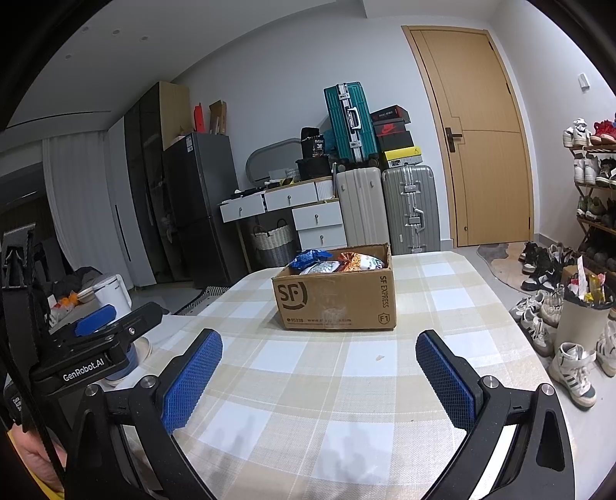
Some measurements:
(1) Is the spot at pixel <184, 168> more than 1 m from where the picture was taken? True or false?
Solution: True.
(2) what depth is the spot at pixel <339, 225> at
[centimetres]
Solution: About 188.3 cm.
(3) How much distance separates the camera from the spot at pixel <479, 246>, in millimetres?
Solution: About 2200 mm.
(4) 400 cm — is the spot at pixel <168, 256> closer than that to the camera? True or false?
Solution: True.
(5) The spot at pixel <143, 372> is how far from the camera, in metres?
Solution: About 0.366 m.
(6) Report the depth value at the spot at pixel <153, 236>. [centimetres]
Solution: About 251.9 cm.
